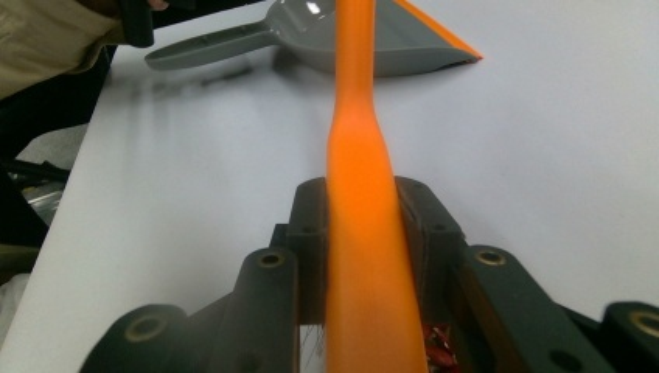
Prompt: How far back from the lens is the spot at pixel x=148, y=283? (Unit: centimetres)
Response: 17 centimetres

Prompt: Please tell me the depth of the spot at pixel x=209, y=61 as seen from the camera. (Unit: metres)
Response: 0.28 metres

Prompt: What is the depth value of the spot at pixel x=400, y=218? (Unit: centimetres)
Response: 9 centimetres

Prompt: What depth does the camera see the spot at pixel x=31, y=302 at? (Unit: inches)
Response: 7 inches

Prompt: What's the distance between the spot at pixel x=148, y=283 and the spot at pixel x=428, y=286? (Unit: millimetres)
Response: 155 millimetres

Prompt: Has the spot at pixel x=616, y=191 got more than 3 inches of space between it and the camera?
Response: yes

